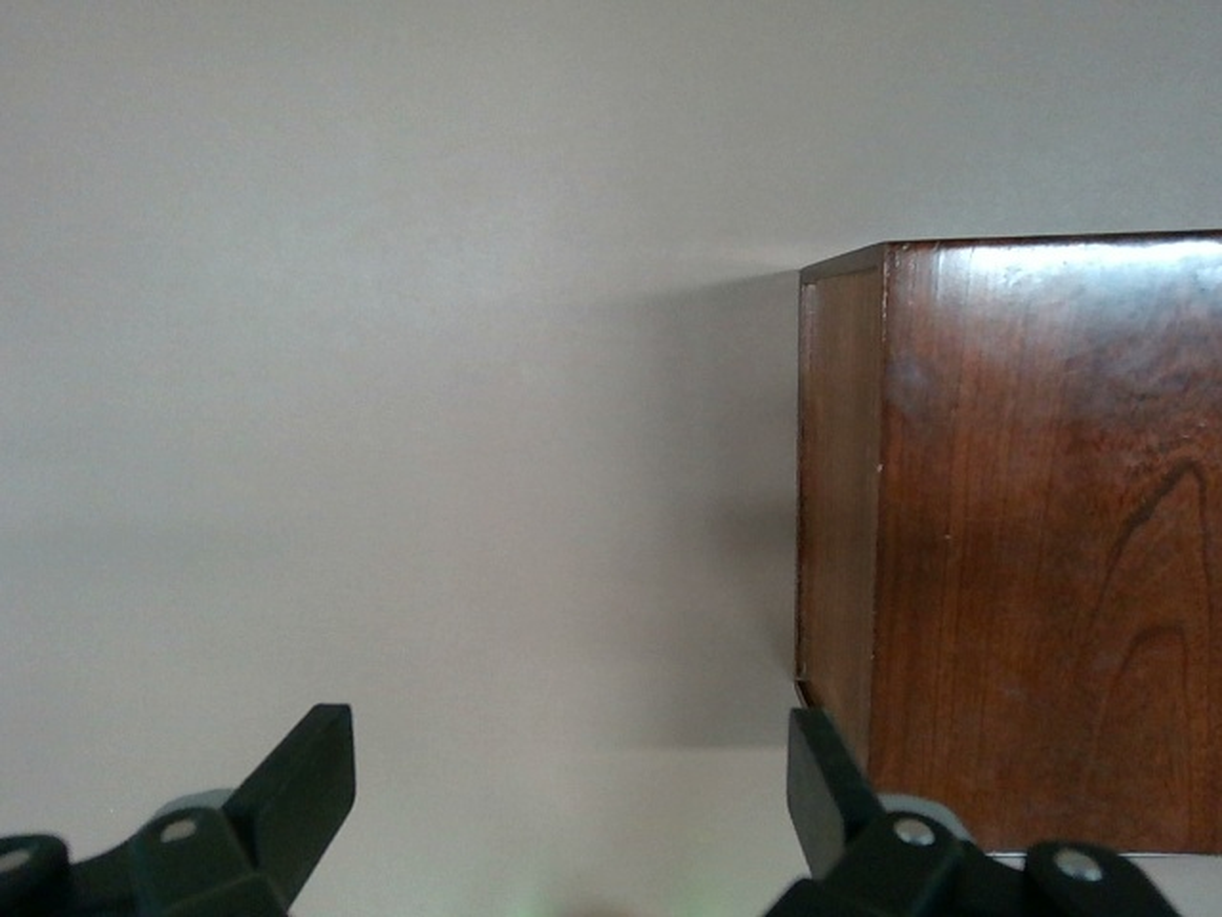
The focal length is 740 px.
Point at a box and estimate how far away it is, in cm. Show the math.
Location: (1022, 533)
Edges: (1008, 239), (1008, 847)
Size in the image = 847 - 239 = 608 px
Actual size ≈ 33.3 cm
Depth = focal length · actual size / size in the image = 740 · 33.3 / 608 = 40.5 cm
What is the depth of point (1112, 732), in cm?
40.1
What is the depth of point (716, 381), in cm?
59.4
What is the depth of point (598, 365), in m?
0.596
